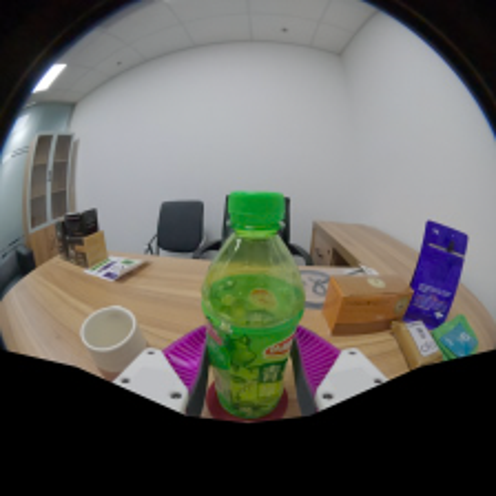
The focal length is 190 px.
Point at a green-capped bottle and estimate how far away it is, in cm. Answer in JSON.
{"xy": [251, 311], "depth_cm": 8.4}
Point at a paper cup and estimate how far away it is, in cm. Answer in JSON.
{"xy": [109, 333], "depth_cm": 17.1}
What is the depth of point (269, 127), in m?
1.360
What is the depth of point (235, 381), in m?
0.101
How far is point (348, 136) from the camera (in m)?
1.331
